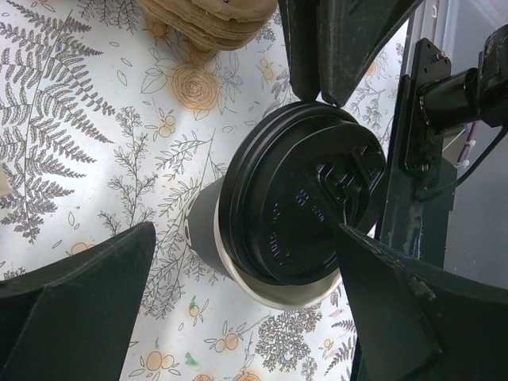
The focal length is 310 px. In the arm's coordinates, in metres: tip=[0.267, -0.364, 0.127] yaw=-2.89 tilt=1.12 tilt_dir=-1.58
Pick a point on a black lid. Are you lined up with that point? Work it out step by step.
Black lid: pixel (305, 172)
Spot straight below the gripper: (244, 231)
Offset right in the image ≈ 0.012 m
Offset up in the image ≈ 0.023 m
Image right, in the arm's axes = (cos(yaw), sin(yaw)) = (cos(-2.89), sin(-2.89)) = (-0.969, -0.249)
Image up, in the arm's axes = (-sin(yaw), cos(yaw)) = (0.249, -0.969)
Move = offset right × image right + offset up × image up = 0.012 × (-0.969, -0.249) + 0.023 × (0.249, -0.969) = (-0.006, -0.025) m
New position = tip + move = (0.267, -0.364) + (-0.006, -0.025) = (0.261, -0.389) m
Length of the move = √((-0.006)² + (-0.025)²) = 0.026 m
Lined up (within 0.02 m)? 0.026 ≥ 0.02, so no
